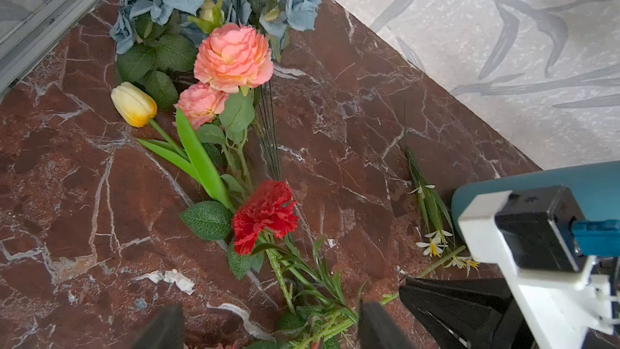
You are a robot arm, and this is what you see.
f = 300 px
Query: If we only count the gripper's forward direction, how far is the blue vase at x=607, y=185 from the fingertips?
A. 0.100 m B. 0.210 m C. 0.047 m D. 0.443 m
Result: B. 0.210 m
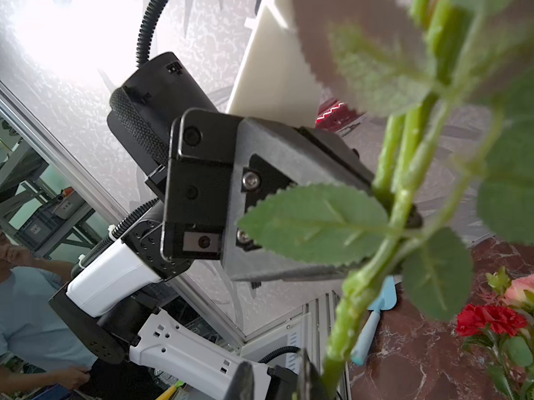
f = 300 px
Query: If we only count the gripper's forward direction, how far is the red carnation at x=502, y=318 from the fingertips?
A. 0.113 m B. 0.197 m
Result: B. 0.197 m
